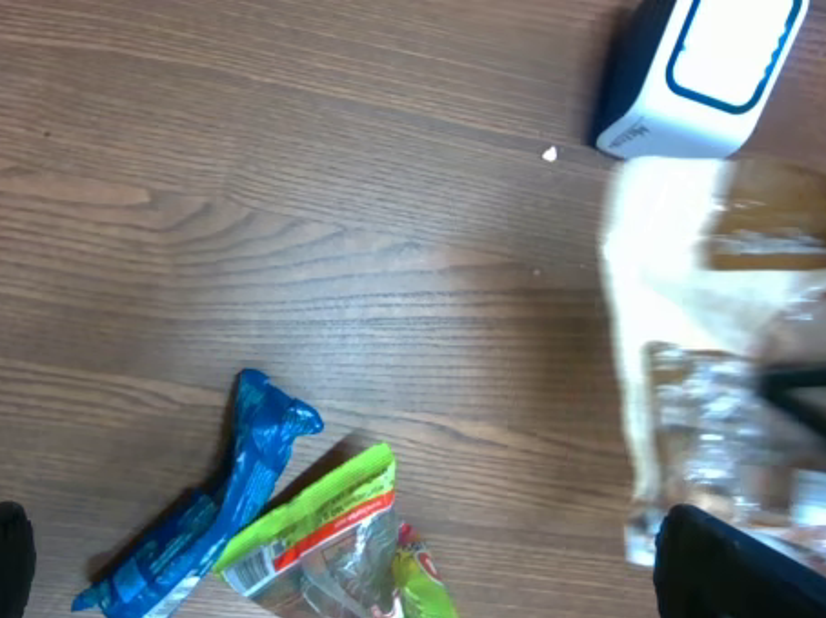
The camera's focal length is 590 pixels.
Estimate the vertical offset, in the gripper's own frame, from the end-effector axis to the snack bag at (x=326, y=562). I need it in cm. Down 20.2 centimetres.
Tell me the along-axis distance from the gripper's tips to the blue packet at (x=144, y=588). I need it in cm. Roughly 16.9 centimetres.
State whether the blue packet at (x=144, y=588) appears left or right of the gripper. Left.
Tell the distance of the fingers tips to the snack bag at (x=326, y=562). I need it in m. Roughly 0.270 metres.
